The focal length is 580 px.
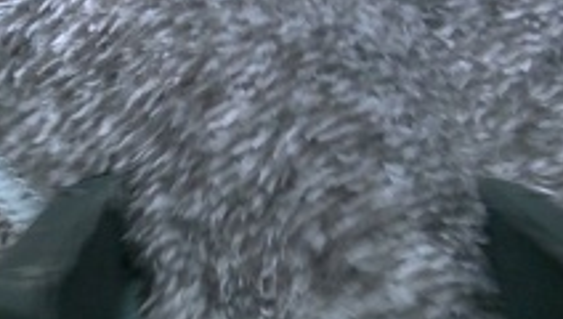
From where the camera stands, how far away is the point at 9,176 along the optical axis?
0.087 metres

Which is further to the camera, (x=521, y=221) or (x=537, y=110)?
(x=537, y=110)

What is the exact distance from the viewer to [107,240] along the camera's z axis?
0.264 feet

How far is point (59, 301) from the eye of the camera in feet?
0.213

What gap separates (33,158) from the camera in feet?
0.290

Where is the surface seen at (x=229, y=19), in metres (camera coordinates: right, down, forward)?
(-0.009, -0.023, 0.094)

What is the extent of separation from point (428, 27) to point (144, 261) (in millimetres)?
66

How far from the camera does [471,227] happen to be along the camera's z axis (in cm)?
9.1

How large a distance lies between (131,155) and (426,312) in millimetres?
50

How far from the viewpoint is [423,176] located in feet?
0.302

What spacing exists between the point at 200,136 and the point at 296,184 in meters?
0.016

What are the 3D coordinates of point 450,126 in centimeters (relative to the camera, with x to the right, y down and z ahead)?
(2.8, -0.5, 10.0)

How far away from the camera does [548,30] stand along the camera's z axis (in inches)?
4.35

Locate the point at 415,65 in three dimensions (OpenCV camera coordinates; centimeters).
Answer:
(2.3, -1.6, 10.2)

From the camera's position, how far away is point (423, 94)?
100 millimetres

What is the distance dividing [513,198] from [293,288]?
1.43 inches

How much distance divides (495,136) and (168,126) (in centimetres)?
5.5

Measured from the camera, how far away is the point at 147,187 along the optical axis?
88 mm

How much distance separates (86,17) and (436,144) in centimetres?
6.1
